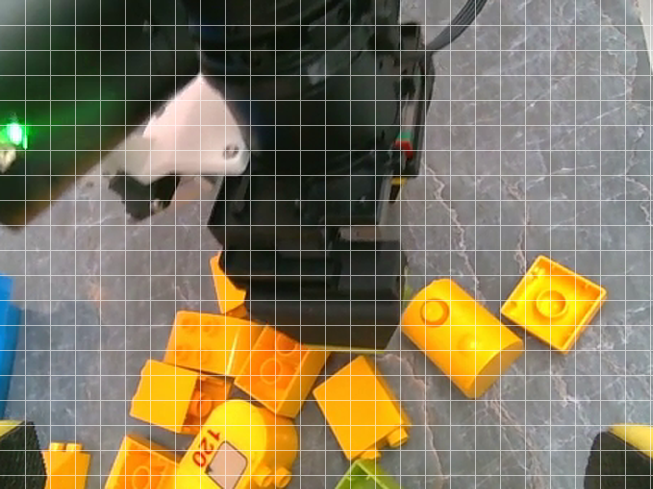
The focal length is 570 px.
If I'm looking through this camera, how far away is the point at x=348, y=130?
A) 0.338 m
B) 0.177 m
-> B)
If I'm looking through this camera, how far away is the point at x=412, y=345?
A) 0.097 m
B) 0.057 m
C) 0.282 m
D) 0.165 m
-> C)
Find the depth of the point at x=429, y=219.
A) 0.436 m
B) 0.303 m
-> B)
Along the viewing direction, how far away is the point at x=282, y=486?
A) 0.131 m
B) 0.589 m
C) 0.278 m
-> C)
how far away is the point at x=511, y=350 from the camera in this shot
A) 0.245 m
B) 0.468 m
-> A)
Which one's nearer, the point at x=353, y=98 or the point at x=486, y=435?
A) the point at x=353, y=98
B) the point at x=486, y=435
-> A)
